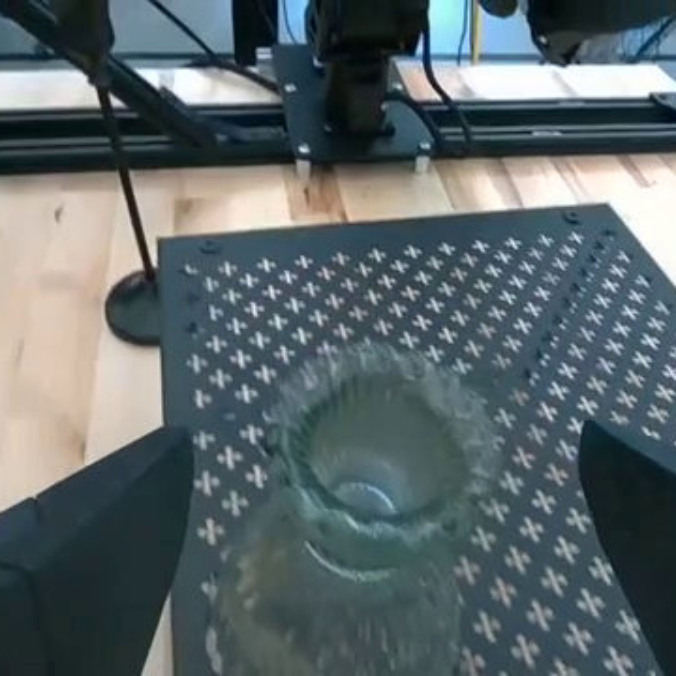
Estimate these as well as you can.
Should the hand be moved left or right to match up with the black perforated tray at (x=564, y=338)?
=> Going by the photo, right.
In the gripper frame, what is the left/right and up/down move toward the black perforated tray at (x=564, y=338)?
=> Go 7.9cm to the right and 2.8cm down.
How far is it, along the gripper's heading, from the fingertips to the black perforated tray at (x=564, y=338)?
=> Still 13.0cm.
